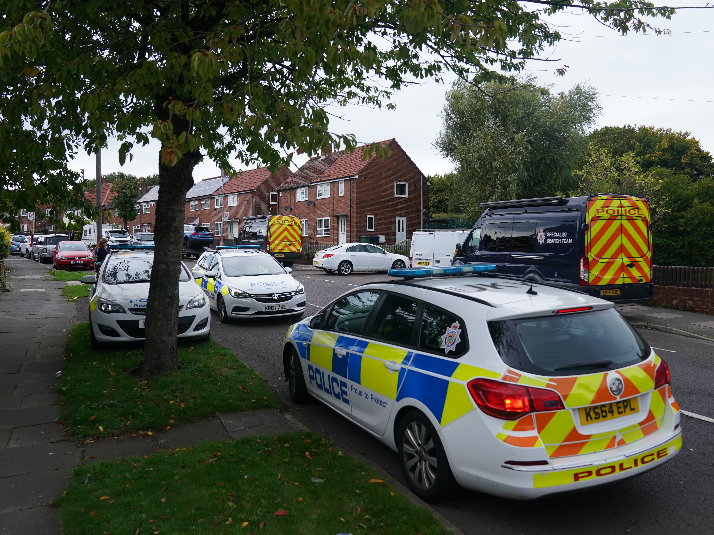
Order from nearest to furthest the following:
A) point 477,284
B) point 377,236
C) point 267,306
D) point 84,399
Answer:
point 477,284 → point 84,399 → point 267,306 → point 377,236

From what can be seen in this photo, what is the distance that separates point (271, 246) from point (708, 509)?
27.4 m

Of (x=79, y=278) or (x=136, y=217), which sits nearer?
(x=79, y=278)

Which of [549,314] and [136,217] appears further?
[136,217]

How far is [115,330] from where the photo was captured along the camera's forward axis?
8320 millimetres

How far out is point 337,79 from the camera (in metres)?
8.38

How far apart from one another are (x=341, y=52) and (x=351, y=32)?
2.02 metres

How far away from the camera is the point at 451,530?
3.50 meters

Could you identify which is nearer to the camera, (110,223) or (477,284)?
(477,284)

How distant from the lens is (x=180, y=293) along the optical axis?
9.21 m

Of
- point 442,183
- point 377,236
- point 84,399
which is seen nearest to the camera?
point 84,399

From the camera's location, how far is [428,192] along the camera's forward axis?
1913 inches

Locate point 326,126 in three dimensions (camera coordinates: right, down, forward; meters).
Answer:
(-0.29, -1.34, 5.32)

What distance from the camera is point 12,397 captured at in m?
6.45

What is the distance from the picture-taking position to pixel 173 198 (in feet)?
21.8

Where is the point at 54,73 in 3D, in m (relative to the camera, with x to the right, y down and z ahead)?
(-2.95, -1.89, 5.45)

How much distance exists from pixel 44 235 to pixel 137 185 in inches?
1299

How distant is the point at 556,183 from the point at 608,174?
584 inches

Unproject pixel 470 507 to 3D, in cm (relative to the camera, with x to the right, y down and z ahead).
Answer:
(80, 170, 395)

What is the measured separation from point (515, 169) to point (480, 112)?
404 cm

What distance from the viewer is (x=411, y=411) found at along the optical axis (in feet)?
13.6

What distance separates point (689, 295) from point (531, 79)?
68.3ft

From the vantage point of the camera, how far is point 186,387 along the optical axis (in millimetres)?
6373
